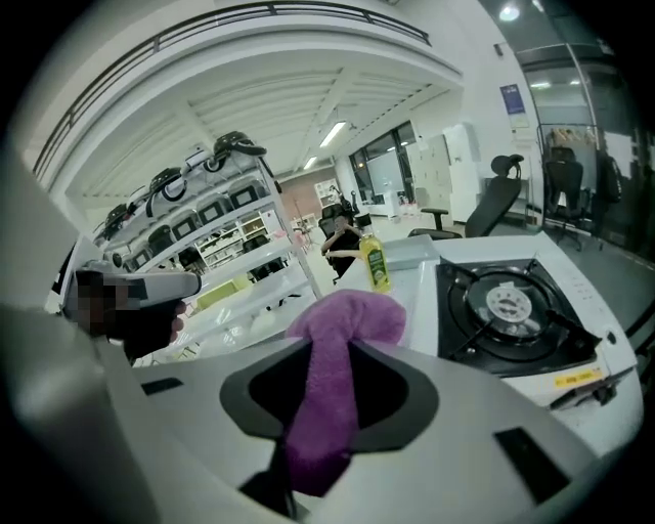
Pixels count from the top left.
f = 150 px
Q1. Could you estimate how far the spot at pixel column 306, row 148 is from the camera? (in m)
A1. ~3.630 metres

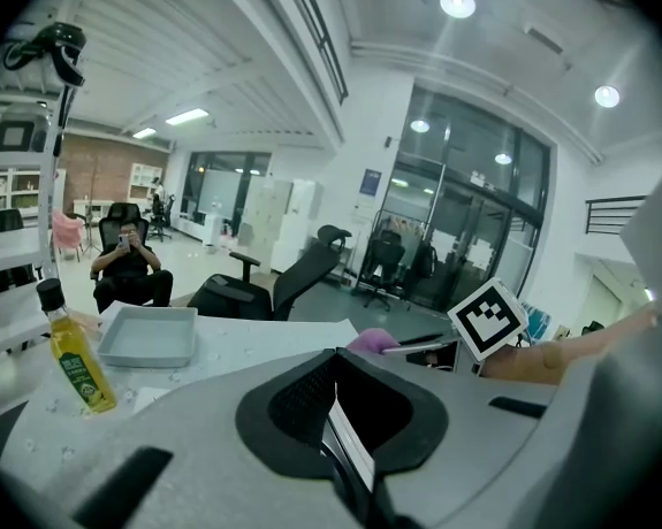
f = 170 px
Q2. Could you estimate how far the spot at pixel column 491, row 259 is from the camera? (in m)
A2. ~2.738 metres

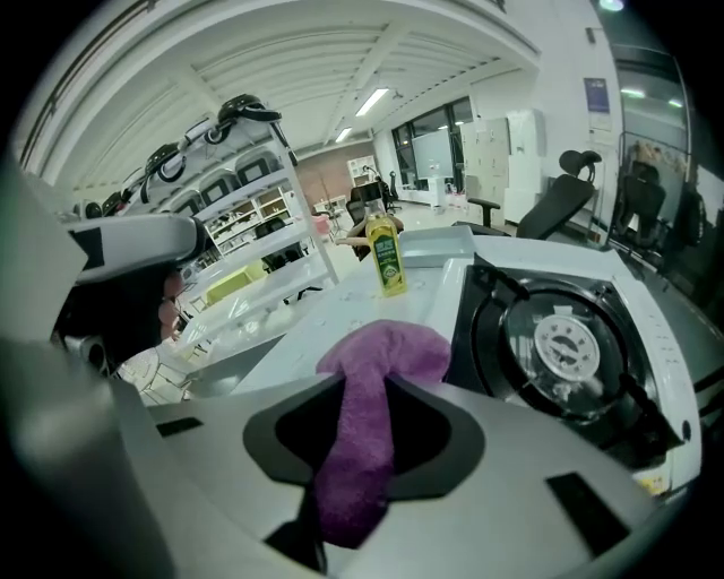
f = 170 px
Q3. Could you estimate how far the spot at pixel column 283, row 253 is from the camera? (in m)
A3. ~1.833 metres

